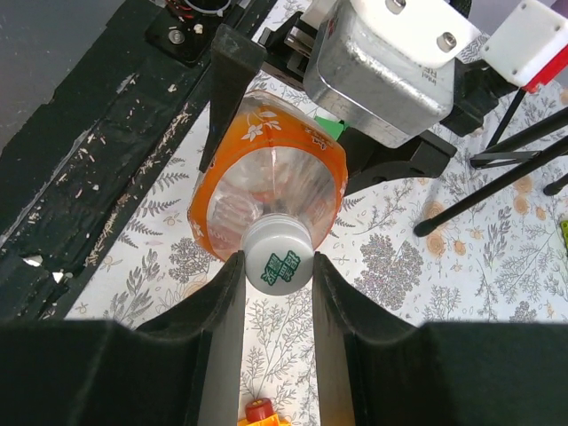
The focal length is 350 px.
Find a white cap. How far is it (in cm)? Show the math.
Location: (277, 246)
Opposite edges: (273, 215), (284, 295)
Size in the image = sqrt((284 - 273)**2 + (295 - 215)**2) = 81 px
Real size ~ 3.4 cm
Distance = focal length * real size / size in the image = 350 * 3.4 / 81 = 14.7 cm
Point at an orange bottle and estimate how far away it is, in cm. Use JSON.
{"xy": [269, 194], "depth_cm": 17.4}
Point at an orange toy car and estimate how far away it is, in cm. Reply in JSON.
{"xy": [259, 412], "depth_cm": 7.0}
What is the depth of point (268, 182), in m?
0.174
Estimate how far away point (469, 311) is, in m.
0.454
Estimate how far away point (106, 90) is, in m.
0.397
